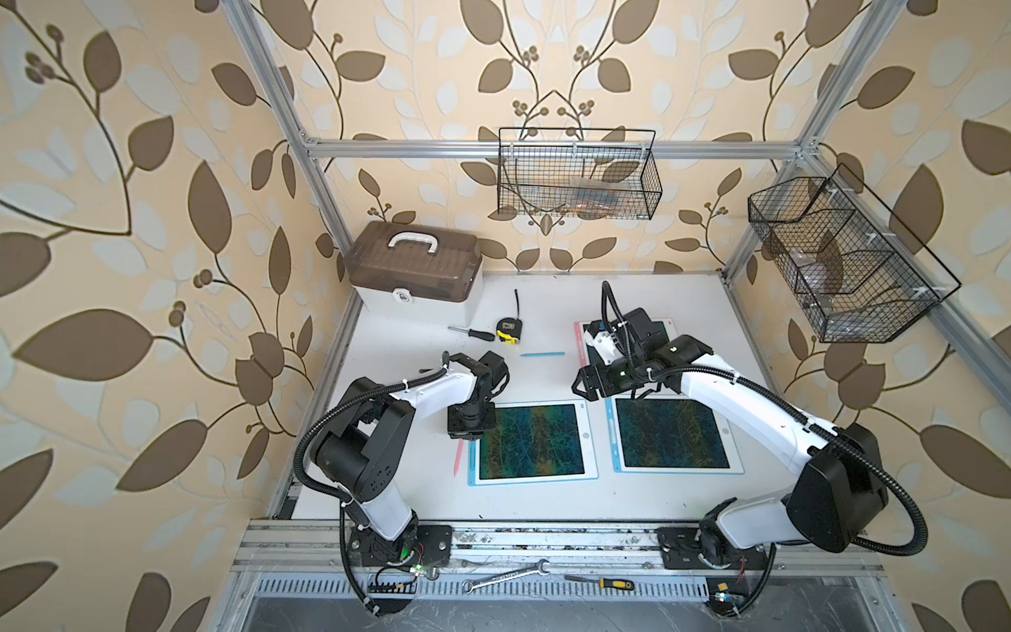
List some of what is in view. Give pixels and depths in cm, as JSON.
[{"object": "silver wrench", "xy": [508, 578], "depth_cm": 72.3}, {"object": "aluminium base rail", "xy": [486, 562], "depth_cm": 74.6}, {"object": "yellow black handle screwdriver", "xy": [604, 583], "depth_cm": 71.2}, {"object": "yellow black tape measure", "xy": [509, 331], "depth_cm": 106.7}, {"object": "brown lid white toolbox", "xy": [432, 275], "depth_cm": 94.5}]
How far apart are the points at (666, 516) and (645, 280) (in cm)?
67.5
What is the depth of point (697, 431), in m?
0.904
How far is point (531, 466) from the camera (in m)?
0.857
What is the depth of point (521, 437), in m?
0.898
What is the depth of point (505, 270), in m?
1.268
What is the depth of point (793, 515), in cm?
46.6
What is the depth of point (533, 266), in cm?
124.9
